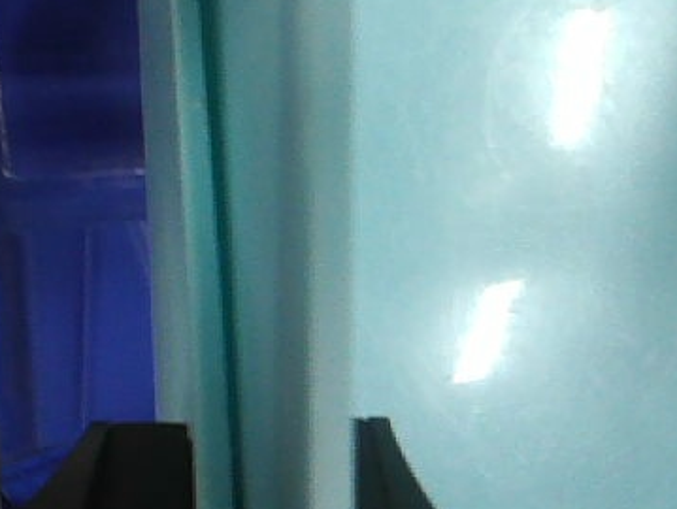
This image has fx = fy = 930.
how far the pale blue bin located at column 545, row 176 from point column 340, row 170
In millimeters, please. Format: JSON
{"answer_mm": 98}

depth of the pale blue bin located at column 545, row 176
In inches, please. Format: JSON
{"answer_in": 7.4}

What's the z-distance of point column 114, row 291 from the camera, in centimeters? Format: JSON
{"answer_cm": 42.3}

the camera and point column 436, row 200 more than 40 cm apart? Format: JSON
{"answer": false}

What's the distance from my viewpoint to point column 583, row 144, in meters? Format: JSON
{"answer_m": 0.189}

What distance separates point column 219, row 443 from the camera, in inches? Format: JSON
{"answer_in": 4.4}

